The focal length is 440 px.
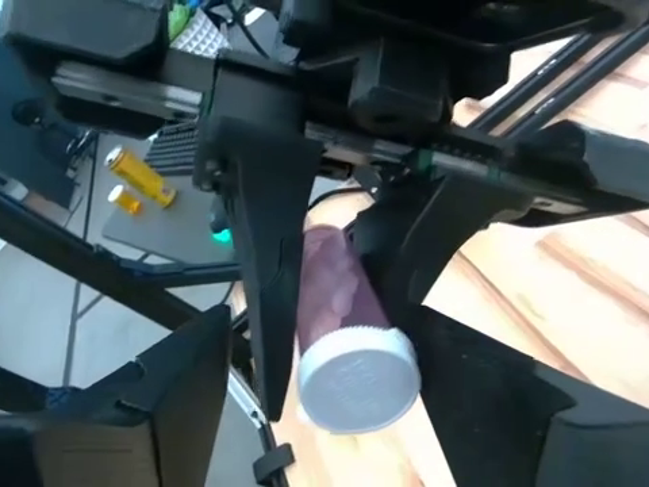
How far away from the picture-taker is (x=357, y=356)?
9.2 centimetres

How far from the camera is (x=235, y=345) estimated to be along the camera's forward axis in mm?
647

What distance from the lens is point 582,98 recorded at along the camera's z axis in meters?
0.595

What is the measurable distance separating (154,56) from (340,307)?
0.252 feet

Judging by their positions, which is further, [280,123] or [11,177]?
[11,177]

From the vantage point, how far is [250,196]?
0.107 m

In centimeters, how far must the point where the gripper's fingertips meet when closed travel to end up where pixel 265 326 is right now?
1.5

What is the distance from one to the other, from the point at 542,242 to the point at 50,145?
411.4cm

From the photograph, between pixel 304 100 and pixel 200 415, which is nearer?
pixel 200 415

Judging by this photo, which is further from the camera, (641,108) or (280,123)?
(641,108)

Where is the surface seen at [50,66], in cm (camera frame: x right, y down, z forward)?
(-6.7, -4.3, 10.0)

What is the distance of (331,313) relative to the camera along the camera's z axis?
4.11 inches

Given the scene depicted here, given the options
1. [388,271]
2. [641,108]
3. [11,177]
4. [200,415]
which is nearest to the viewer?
[200,415]

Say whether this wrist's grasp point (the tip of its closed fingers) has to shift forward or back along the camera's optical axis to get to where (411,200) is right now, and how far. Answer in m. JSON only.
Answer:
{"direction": "forward", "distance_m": 0.023}

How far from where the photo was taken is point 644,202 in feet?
0.448

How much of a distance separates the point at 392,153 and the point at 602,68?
593 millimetres

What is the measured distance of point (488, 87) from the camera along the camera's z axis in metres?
0.127

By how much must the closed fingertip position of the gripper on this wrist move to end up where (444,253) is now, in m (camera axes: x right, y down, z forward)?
(0.034, -0.017, 0.018)

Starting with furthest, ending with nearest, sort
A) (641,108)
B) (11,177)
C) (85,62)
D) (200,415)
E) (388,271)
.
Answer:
1. (11,177)
2. (641,108)
3. (388,271)
4. (85,62)
5. (200,415)

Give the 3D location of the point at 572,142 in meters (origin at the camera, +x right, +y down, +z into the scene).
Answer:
(0.071, -0.029, 0.134)

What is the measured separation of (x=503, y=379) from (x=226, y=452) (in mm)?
614

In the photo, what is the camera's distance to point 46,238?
1.356ft

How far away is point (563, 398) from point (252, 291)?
0.234 ft

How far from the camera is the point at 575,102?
59.8 centimetres

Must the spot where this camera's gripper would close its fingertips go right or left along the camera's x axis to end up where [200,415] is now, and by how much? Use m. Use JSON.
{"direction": "left", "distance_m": 0.022}

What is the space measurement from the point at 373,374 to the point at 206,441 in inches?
1.45

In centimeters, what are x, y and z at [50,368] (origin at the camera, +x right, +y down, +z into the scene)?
(-168.0, 76.9, 251.2)
